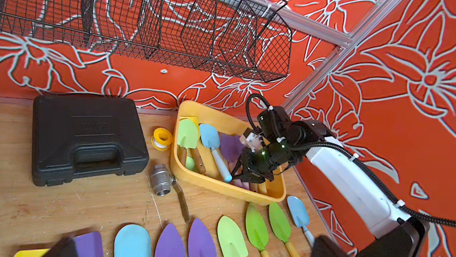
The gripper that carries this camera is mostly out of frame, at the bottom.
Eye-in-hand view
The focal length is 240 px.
[request] How much left-right adjustment before the fingers are lined up with the purple shovel at (87, 243) in metres? Round it. Digits only. Count right as positive.
[reply] -0.20
[request] Looking down the gripper's axis, how far ahead of the tips is the purple shovel at (87, 243) in metres? Round it. Digits only.
[reply] 0.23
